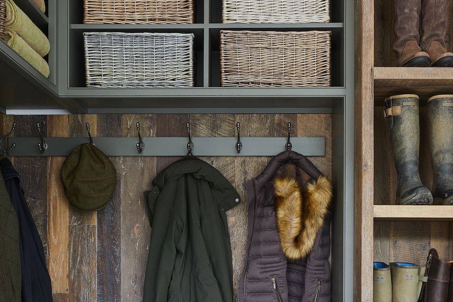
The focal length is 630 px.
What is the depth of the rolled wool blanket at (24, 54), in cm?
215.8
